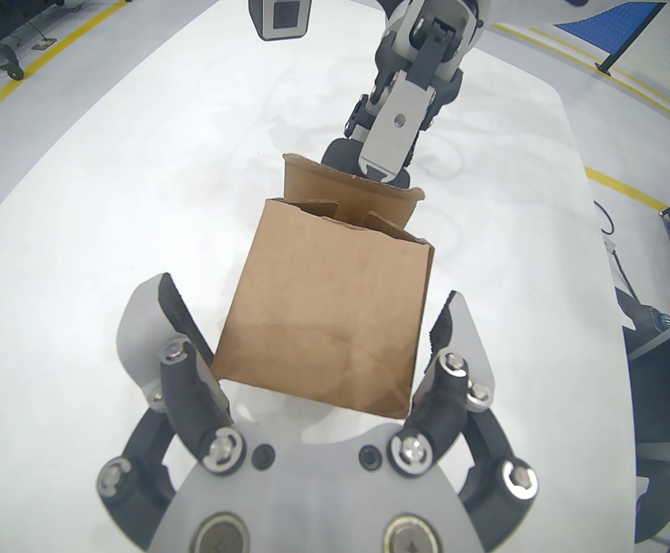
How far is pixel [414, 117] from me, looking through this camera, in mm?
117 mm.
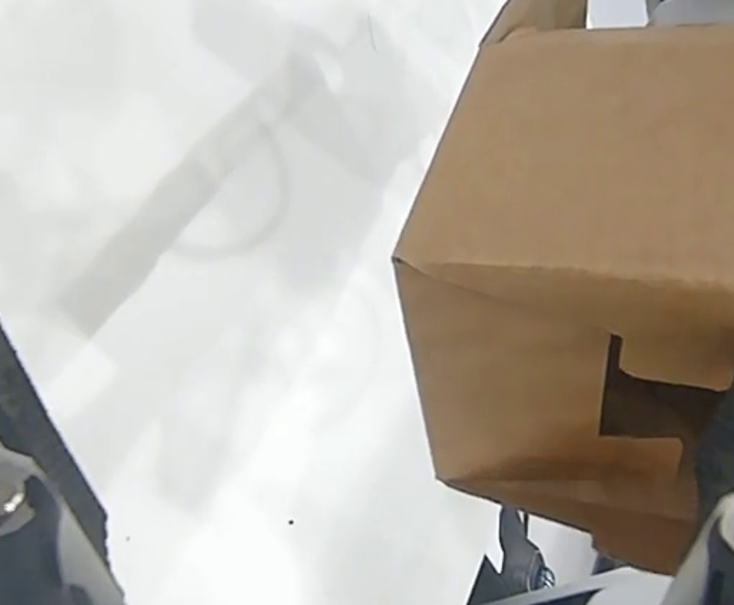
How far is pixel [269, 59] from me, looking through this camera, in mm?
316 mm.
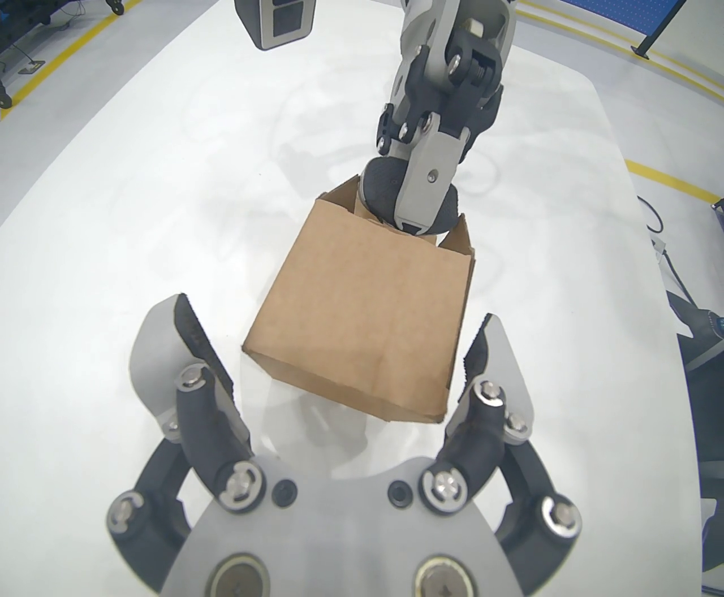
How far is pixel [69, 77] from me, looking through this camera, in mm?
1184 mm.
